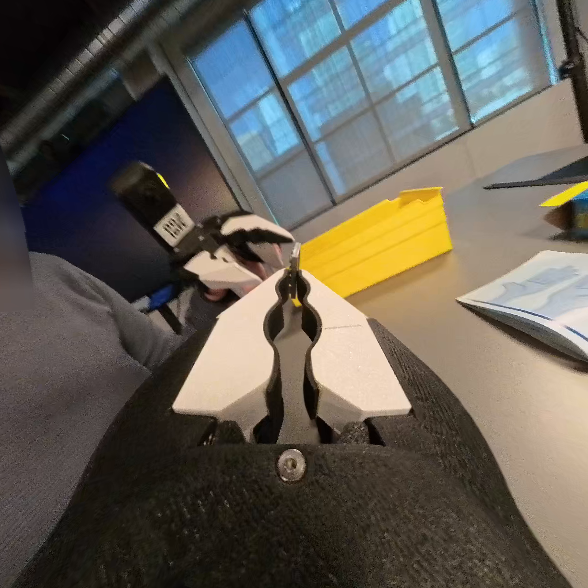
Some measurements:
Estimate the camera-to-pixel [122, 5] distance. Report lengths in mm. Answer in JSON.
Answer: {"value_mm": 1863}
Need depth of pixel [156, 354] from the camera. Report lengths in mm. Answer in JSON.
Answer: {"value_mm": 399}
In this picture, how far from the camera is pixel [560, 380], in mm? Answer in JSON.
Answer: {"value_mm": 159}
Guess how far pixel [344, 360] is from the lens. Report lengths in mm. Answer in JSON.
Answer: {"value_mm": 78}
